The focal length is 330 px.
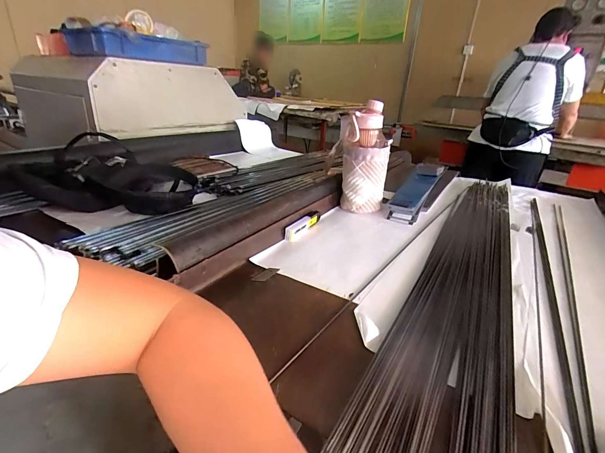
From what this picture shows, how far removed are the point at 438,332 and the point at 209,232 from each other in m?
0.351

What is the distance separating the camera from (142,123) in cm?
116.9

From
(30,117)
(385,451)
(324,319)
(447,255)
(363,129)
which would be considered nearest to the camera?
(385,451)

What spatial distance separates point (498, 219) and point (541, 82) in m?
1.227

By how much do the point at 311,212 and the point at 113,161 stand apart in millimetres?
508

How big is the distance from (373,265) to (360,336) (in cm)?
17.8

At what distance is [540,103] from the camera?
5.222 ft

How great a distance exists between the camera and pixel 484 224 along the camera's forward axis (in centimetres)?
74.3

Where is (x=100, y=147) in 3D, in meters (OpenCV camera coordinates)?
(-0.567, -0.222, 0.914)

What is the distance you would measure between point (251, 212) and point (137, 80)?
887mm

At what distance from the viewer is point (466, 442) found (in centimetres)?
29.1

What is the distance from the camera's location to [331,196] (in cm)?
79.5

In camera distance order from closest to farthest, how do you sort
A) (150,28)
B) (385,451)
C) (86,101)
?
(385,451), (86,101), (150,28)

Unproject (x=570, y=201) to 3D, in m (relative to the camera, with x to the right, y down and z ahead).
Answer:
(0.788, -0.074, 0.958)

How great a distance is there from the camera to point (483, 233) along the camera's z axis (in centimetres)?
69.0

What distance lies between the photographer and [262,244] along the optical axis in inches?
22.47

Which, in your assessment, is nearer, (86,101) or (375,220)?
(375,220)

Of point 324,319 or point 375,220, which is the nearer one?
point 324,319

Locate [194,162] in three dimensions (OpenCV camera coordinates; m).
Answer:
(-0.375, -0.223, 1.131)

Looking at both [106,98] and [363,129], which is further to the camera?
[106,98]

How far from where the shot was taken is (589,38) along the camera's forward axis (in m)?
1.721

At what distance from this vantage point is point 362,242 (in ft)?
2.095

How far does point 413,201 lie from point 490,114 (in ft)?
4.242
